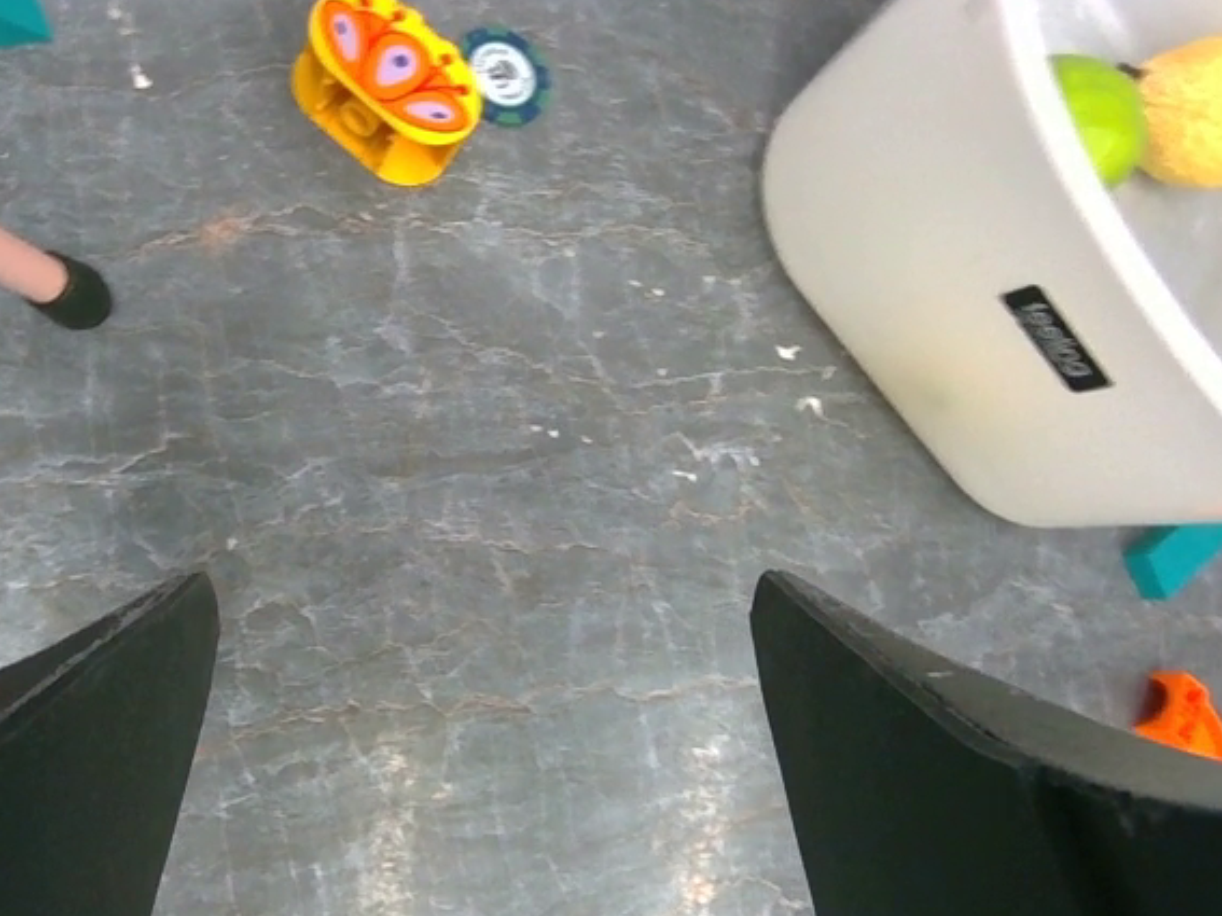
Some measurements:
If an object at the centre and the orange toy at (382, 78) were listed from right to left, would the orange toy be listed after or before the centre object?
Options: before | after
after
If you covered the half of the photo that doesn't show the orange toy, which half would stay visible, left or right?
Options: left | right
left
